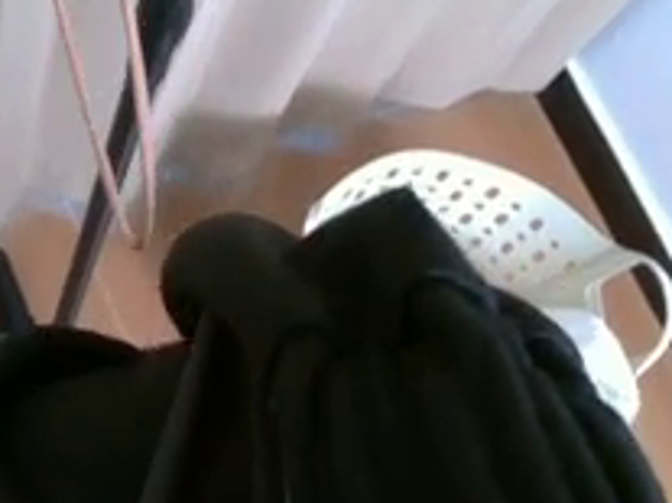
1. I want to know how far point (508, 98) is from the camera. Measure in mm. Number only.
1869
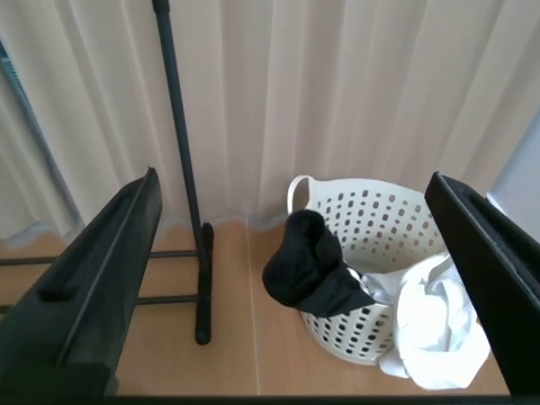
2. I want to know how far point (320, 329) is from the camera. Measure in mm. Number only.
881
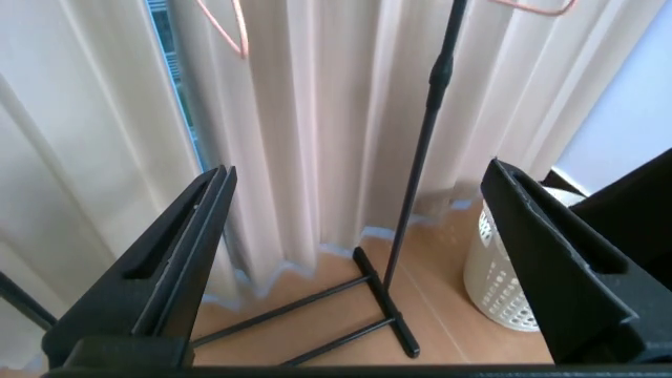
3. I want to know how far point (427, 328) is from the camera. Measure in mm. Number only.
1105
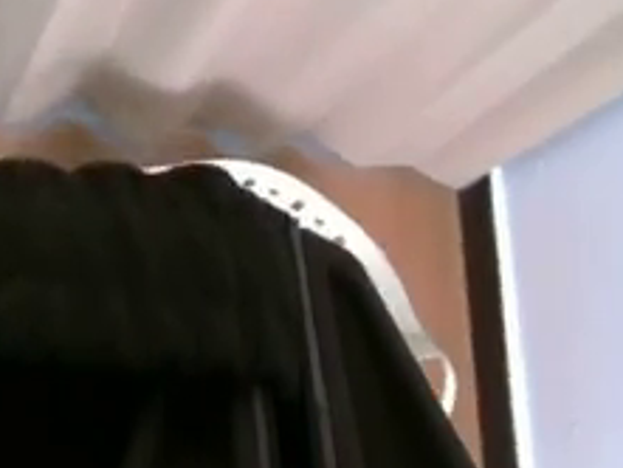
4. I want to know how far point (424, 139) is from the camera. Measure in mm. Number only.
1552
